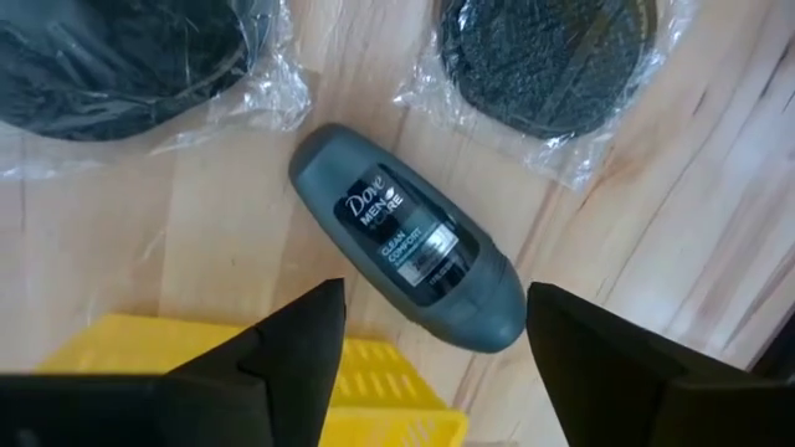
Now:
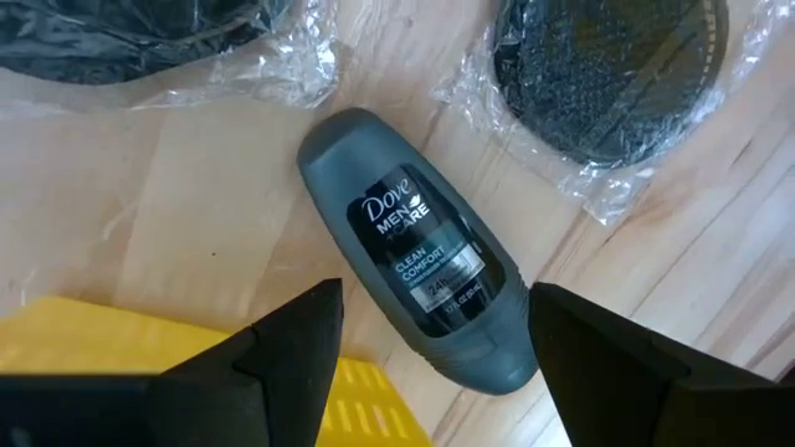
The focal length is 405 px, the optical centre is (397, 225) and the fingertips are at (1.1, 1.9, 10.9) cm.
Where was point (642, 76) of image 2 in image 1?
[580, 53]
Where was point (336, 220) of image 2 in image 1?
[326, 219]
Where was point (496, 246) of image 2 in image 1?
[468, 222]
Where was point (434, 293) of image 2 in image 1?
[417, 269]
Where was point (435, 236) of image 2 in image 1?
[411, 221]
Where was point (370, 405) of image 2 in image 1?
[384, 374]
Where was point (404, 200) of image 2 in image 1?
[380, 194]
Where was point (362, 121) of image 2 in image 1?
[336, 134]
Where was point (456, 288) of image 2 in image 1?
[436, 262]
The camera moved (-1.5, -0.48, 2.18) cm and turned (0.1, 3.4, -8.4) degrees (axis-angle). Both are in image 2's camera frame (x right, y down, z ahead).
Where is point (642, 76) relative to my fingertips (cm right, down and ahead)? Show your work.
Match in image 1: (580, 53)
Lens distortion: small
Without the rotation = (580, 53) rotated by (-0.1, -3.4, 8.4) degrees = (574, 84)
Shift in x = 574 - 642 = -68 px
Pixels from centre = 574 - 397 = 177 px
Depth = (focal length * move right - pixels from centre * move ahead) / shift = (405 * (-1.5) - 177 * 2.18) / (-68) = (-607.5 - 385.86) / (-68) = -993.36 / (-68) = 14.6 cm
Right of the camera: about 9.0 cm
Down from the camera: about -5.4 cm
Offset = (right, down, depth) - fingertips = (9.0, -5.4, 14.6) - (1.1, 1.9, 10.9) = (7.9, -7.3, 3.7) cm
Between the fingers? no
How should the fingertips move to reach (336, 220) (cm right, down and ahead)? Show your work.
Match in image 1: (326, 219)
Lens distortion: small
Without the rotation = (326, 219) rotated by (-0.1, -3.4, 8.4) degrees = (303, 207)
Shift in x = 303 - 336 = -33 px
Pixels from centre = 303 - 397 = -94 px
Depth = (focal length * move right - pixels from centre * move ahead) / shift = (405 * (-1.5) - (-94) * 2.18) / (-33) = (-607.5 - (-204.92)) / (-33) = -402.58 / (-33) = 12.2 cm
Right of the camera = (x - centre x) * depth / focal length = (336 - 397) * 12.2 / 405 = -1.8 cm
Down from the camera = (y - centre y) * depth / focal length = (220 - 225) * 12.2 / 405 = -0.2 cm
Offset = (right, down, depth) - fingertips = (-1.8, -0.2, 12.2) - (1.1, 1.9, 10.9) = (-2.9, -2.1, 1.3) cm
Between the fingers? no
